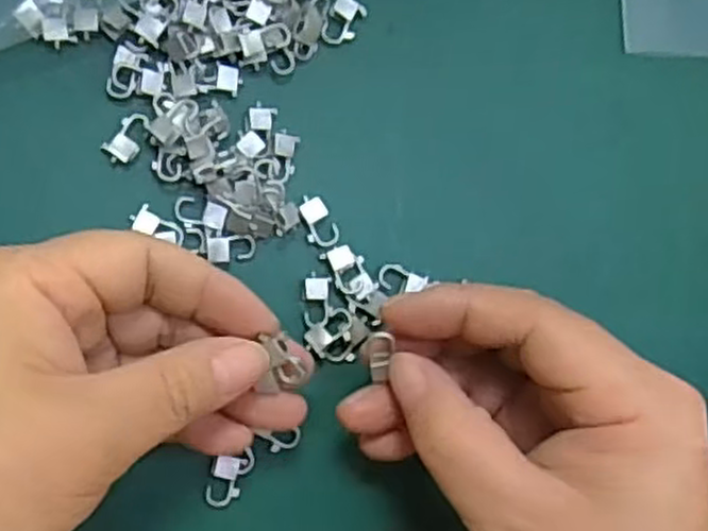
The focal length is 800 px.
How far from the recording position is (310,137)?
26.7cm

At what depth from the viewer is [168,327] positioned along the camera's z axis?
8.64 inches

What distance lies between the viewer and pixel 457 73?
11.29 inches

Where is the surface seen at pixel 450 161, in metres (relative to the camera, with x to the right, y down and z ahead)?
(0.033, -0.036, 0.281)

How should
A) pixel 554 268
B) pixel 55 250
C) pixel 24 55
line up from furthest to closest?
pixel 554 268
pixel 24 55
pixel 55 250

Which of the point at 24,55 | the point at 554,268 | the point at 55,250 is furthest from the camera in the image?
the point at 554,268

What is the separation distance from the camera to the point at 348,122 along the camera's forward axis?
27.2 centimetres

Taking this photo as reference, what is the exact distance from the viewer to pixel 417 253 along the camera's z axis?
0.274 meters

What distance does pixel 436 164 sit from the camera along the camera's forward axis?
0.280m

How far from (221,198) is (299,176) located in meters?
0.028

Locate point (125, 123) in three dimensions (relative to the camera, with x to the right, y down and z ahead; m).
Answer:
(-0.072, -0.045, 0.250)

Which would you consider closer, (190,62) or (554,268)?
(190,62)

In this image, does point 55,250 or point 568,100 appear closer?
point 55,250

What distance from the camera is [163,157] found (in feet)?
0.816

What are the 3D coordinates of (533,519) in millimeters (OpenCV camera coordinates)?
(44, 63, 201)

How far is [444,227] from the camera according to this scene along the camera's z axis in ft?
0.912

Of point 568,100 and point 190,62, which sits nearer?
point 190,62

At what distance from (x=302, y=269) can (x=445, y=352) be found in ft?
0.179

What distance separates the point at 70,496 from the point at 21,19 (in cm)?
14.8

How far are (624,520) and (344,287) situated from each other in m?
0.109

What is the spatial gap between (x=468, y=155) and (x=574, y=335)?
0.320 feet

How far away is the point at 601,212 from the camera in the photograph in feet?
0.955

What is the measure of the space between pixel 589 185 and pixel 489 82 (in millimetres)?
51
